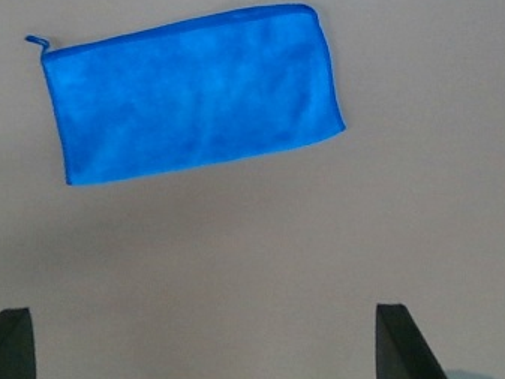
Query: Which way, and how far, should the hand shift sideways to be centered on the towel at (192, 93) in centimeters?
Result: left by 3.8
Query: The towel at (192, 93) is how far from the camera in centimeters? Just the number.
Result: 60.3
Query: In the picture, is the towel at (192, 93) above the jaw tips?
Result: yes
